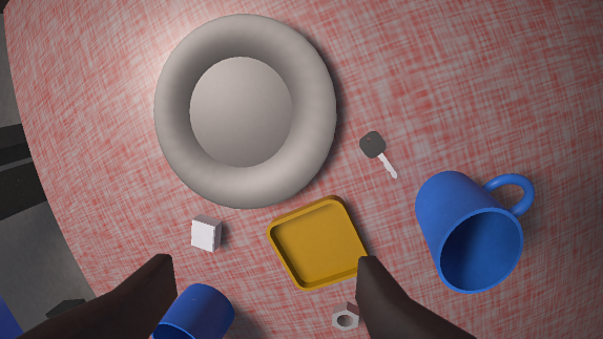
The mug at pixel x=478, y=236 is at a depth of 25.6 cm.
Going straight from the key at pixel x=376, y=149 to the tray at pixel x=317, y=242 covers 12.1 cm.
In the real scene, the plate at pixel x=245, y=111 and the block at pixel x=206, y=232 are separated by 14.4 cm, point to point.
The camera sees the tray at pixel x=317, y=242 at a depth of 32.6 cm.
